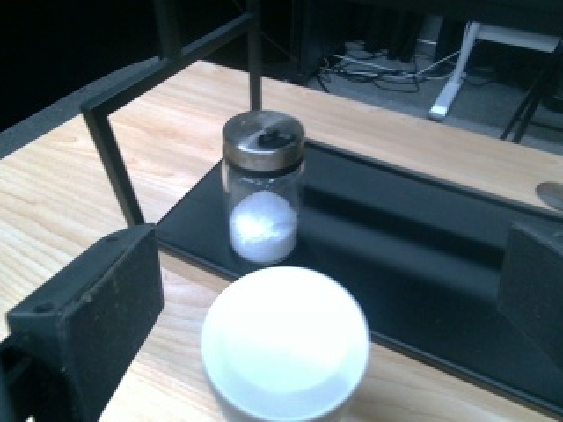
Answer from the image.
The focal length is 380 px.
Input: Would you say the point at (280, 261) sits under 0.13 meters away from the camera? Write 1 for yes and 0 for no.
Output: 0
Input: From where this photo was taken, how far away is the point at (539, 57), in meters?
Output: Depth: 1.933 meters.
